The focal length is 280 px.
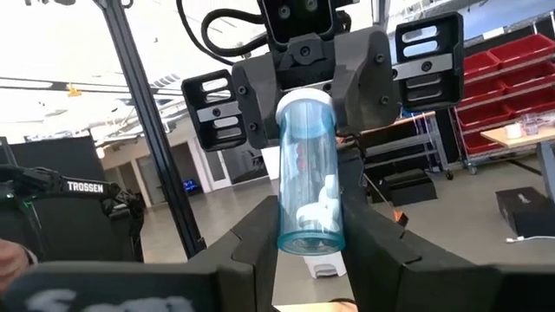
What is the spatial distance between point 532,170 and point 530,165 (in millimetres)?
217

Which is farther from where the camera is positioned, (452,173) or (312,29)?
(452,173)

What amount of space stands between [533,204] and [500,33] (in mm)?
2524

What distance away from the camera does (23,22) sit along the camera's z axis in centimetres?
229.9

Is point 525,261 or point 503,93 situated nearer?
point 525,261

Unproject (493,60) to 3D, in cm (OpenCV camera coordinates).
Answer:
(271.9, -123.0, 349.0)

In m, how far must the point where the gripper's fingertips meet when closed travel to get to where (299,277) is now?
2.751

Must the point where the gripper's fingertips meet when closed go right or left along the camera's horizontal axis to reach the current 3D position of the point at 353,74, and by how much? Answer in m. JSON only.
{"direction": "right", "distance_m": 0.027}

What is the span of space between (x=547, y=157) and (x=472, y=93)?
6.301 ft

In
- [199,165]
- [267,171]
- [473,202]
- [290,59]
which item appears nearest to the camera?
[290,59]

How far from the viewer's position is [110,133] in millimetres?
4115

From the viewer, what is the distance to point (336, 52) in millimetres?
165

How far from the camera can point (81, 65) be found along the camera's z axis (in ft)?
9.156

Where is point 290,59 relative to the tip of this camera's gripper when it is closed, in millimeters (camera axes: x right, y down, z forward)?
(-3, -85, 79)

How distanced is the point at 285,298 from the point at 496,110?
353.2cm

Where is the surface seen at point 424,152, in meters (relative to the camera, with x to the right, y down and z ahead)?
(2.001, -0.062, 3.815)

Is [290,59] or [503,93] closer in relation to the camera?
[290,59]

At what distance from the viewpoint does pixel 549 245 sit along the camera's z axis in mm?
1941

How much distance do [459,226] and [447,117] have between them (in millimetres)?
1756

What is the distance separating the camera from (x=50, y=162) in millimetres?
1831

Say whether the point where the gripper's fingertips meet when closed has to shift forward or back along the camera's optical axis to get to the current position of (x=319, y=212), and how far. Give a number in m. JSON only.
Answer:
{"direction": "back", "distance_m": 0.018}

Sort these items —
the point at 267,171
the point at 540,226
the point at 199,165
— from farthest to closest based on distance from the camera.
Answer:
the point at 267,171 → the point at 199,165 → the point at 540,226

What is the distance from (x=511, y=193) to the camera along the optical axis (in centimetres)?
247.3

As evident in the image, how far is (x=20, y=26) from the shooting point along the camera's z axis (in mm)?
2281

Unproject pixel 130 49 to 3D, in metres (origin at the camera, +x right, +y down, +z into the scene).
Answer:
(-0.304, -0.221, 0.568)

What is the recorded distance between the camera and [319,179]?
9.9cm

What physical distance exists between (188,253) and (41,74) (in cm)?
278.9
